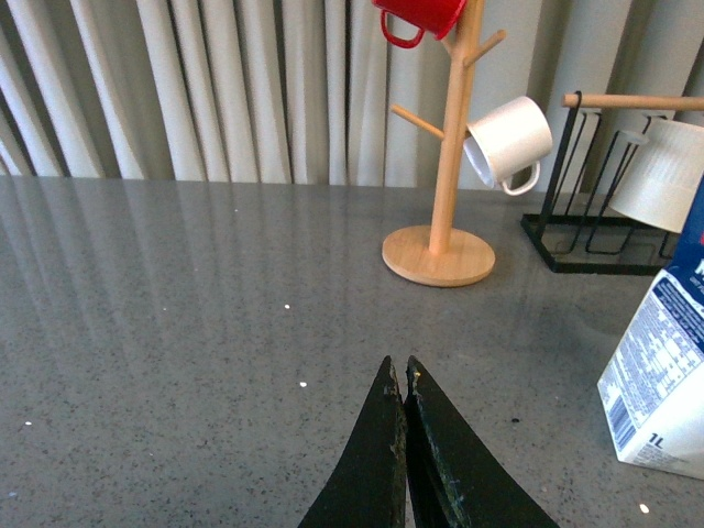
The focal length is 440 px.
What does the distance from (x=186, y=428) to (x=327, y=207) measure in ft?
1.318

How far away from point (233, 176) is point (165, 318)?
36.3cm

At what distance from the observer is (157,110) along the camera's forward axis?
2.190 feet

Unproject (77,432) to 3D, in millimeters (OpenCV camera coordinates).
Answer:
(-182, 108, 289)

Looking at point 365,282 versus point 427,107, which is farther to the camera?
point 427,107

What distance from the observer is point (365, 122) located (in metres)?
0.651

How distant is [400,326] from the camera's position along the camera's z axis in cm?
40.3

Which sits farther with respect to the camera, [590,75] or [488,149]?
[590,75]

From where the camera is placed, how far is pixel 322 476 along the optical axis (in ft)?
0.881

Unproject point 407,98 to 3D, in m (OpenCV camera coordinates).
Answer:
(0.079, -0.246, 0.625)

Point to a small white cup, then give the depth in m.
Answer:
(508, 141), 0.418 m

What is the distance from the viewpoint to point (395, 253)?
496 millimetres

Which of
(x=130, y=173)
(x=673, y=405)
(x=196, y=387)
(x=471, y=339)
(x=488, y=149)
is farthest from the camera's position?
(x=130, y=173)

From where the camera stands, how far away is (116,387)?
0.324 meters

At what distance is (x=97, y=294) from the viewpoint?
0.429 m

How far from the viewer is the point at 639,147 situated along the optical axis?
451 mm

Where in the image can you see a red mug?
(425, 15)

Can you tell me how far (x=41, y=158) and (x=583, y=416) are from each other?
2.667 ft

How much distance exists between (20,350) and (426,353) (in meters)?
0.334
